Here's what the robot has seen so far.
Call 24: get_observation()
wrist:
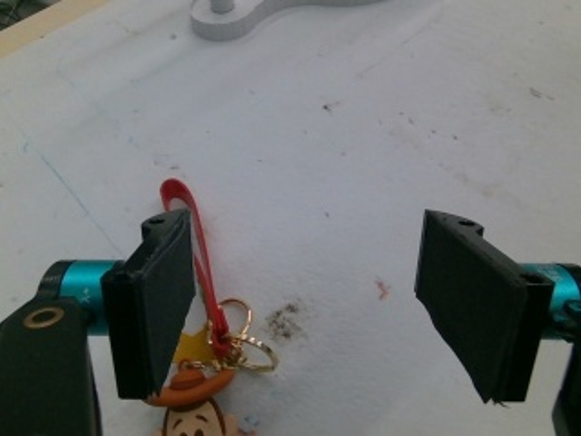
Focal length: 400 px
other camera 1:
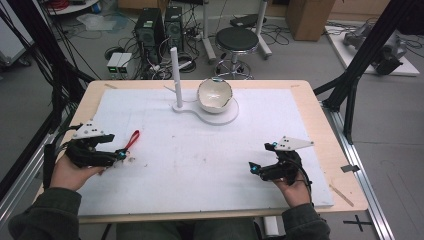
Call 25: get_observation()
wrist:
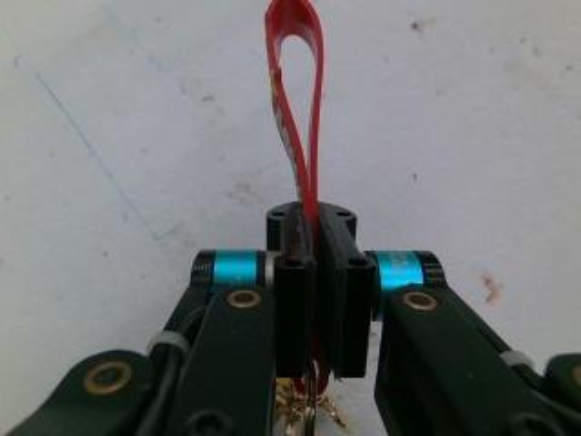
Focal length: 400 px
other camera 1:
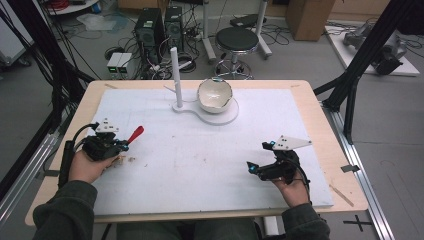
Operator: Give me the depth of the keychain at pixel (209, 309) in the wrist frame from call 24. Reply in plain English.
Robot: Somewhere near 18.9 centimeters.
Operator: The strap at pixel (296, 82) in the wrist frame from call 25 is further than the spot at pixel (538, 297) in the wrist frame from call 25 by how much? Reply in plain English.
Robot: Depth difference is 4.3 centimeters.
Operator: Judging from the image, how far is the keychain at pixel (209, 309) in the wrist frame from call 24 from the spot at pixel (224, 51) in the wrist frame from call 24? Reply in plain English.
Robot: It's about 22.2 centimeters.
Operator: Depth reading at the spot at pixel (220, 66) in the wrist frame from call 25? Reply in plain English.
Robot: It's about 20.3 centimeters away.
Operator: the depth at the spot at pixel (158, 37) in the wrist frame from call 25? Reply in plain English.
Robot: About 21.2 centimeters.
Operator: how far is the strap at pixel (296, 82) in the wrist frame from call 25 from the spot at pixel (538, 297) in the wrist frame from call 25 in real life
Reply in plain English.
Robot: roughly 14.0 centimeters
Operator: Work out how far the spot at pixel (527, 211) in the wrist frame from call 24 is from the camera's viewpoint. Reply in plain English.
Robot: It's roughly 23.5 centimeters from the lens.
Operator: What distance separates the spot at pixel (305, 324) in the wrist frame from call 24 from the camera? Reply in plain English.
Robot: Estimated at 20.5 centimeters.
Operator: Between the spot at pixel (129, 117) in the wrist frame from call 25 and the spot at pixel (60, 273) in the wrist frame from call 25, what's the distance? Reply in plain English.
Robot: Straight line: 8.2 centimeters.
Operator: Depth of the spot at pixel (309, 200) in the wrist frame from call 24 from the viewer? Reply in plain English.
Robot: 24.3 centimeters.
